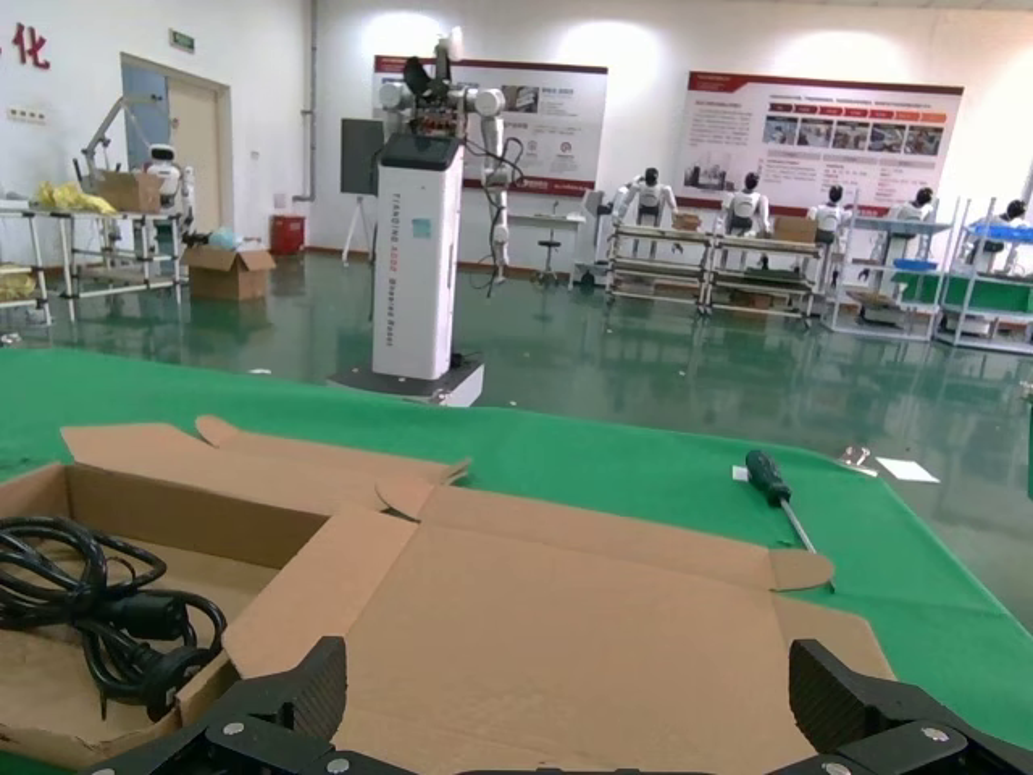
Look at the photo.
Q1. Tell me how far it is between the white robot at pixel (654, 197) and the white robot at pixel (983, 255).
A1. about 287.8 cm

